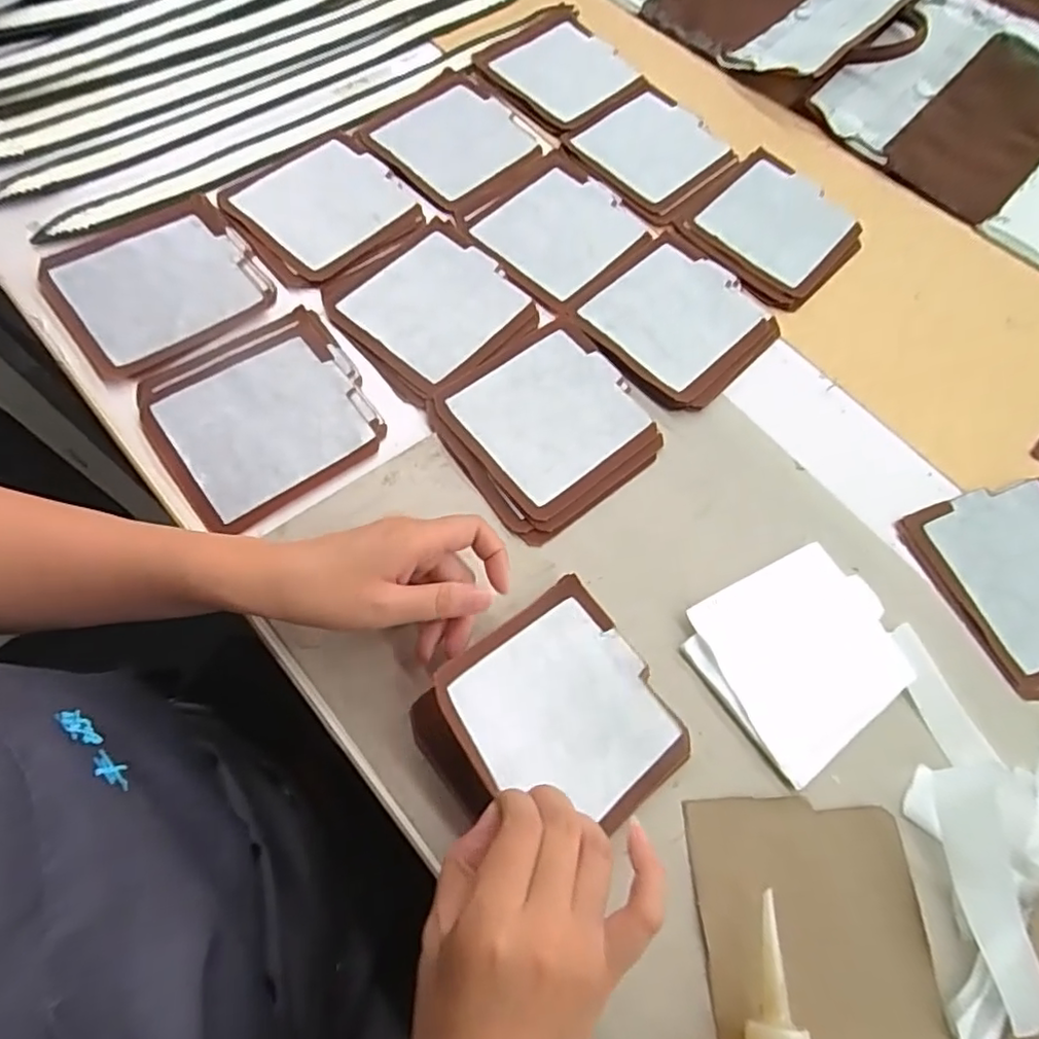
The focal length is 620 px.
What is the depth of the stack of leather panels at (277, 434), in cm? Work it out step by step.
Endpoints: (167, 470), (351, 360)
Real span ≈ 15.4 cm
Apparent span = √((351 - 167)² + (470 - 360)²) = 214 px
Depth = focal length × real span / apparent span = 620 × 15.4 / 214 = 44.6 cm
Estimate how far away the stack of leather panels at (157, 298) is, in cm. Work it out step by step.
Endpoints: (67, 330), (241, 243)
Real span ≈ 15.1 cm
Apparent span = √((241 - 67)² + (330 - 243)²) = 195 px
Depth = focal length × real span / apparent span = 620 × 15.1 / 195 = 48.0 cm
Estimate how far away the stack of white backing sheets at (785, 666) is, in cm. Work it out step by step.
Endpoints: (738, 580), (863, 731)
Real span ≈ 12.7 cm
Apparent span = √((863 - 738)² + (731 - 580)²) = 196 px
Depth = focal length × real span / apparent span = 620 × 12.7 / 196 = 40.2 cm
